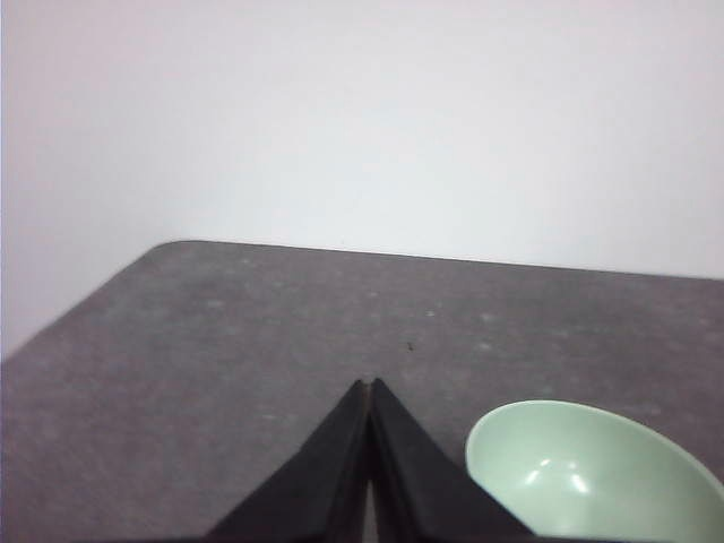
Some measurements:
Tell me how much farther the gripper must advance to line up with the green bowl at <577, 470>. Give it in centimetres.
16.2 centimetres
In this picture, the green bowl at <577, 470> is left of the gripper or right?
right
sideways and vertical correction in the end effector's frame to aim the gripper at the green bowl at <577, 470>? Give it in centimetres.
right 13.2 centimetres, down 16.5 centimetres
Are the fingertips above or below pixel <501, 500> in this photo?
above
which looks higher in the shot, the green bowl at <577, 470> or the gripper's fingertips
the gripper's fingertips
